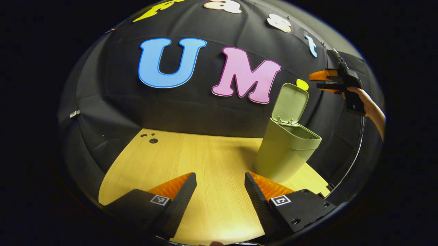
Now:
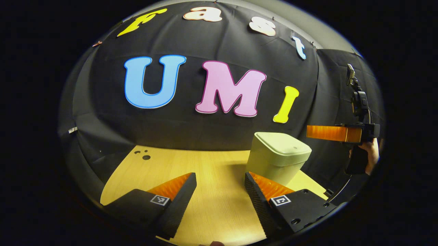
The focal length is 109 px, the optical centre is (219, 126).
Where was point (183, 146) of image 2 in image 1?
[194, 130]
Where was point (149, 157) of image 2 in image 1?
[156, 140]
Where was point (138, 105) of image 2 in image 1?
[151, 85]
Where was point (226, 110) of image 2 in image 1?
[241, 95]
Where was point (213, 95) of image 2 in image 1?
[230, 79]
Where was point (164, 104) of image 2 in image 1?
[179, 84]
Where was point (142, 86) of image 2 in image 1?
[158, 66]
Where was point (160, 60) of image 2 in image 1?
[180, 42]
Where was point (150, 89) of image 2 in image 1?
[167, 69]
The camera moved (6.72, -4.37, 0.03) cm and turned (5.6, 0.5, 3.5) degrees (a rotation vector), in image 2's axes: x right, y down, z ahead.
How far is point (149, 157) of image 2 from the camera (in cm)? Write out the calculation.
Match in image 1: (156, 140)
Lens distortion: too large to triangulate
Estimated depth: about 55.6 cm
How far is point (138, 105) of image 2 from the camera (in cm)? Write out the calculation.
Match in image 1: (151, 85)
Lens distortion: too large to triangulate
Estimated depth: about 44.3 cm
